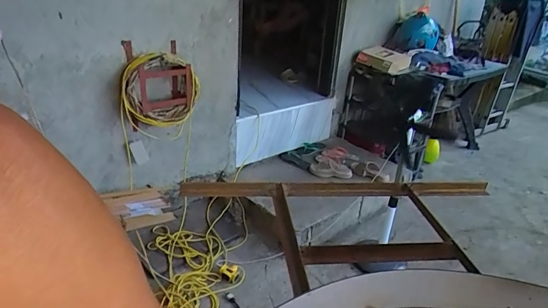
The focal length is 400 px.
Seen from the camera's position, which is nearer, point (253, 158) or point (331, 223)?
point (331, 223)

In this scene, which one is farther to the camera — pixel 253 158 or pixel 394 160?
pixel 394 160

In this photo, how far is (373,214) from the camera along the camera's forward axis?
237.3 cm

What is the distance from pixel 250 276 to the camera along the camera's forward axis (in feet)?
6.14

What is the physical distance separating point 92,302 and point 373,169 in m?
2.44

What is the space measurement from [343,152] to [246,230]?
101.9 centimetres

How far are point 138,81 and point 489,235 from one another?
2212 mm

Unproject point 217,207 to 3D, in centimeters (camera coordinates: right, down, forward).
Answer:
(-30.9, 29.1, 217.0)

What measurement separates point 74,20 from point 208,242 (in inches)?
46.68

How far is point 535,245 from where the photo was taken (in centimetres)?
229.6

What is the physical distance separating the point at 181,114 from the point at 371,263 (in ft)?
4.17

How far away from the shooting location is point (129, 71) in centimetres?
163.8

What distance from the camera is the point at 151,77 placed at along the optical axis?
1.85 metres

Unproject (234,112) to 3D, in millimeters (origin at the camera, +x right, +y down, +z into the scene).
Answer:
(-226, -237, 2247)

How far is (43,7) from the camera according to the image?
1624 mm

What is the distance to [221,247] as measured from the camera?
200.8cm

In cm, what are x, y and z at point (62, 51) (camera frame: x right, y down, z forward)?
(-90.1, -43.6, 169.0)

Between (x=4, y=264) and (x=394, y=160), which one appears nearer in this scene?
(x=4, y=264)

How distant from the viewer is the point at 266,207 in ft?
6.56

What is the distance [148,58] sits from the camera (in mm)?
1649

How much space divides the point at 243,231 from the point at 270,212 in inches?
8.01

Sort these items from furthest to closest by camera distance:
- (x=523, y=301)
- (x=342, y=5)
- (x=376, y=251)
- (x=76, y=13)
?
(x=342, y=5), (x=76, y=13), (x=376, y=251), (x=523, y=301)

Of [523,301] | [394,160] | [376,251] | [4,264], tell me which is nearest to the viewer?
[4,264]
